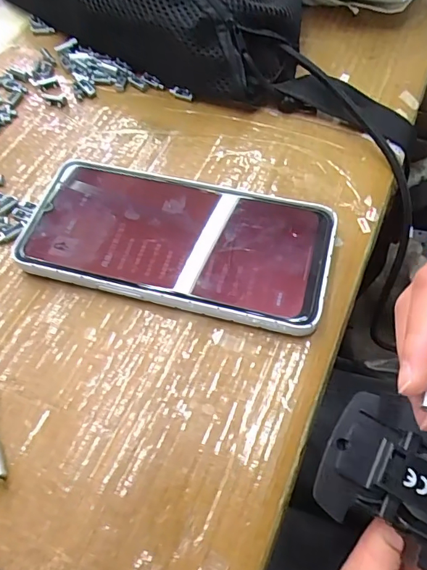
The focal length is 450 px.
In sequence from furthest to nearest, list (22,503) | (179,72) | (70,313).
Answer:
(179,72) > (70,313) > (22,503)

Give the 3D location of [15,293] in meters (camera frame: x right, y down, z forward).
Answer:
(-0.107, 0.005, 0.244)

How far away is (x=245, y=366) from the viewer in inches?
8.57

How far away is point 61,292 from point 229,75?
0.175 meters

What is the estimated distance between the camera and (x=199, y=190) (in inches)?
10.34

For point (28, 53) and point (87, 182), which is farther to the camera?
point (28, 53)

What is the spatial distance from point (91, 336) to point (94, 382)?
0.082 ft

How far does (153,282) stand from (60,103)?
177mm

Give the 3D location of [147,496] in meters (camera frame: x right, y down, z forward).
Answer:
(-0.028, 0.089, 0.189)

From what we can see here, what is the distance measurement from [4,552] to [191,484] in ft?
0.256

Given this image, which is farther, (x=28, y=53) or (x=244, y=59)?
(x=28, y=53)

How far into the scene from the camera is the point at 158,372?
21.8cm

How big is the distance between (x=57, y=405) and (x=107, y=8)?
261 mm

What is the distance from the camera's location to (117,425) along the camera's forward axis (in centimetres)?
20.4

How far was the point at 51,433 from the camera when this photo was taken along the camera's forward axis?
20.4 cm

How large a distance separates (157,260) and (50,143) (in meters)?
0.135

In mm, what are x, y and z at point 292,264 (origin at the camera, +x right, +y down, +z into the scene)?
(41, -10, 236)

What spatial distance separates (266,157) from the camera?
0.288 metres

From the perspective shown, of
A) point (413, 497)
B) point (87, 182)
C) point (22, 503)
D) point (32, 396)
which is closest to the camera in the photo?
point (413, 497)

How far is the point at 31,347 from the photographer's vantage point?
0.739ft

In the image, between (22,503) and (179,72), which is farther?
(179,72)

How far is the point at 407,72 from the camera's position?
1.080ft

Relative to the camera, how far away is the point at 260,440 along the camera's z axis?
0.201m
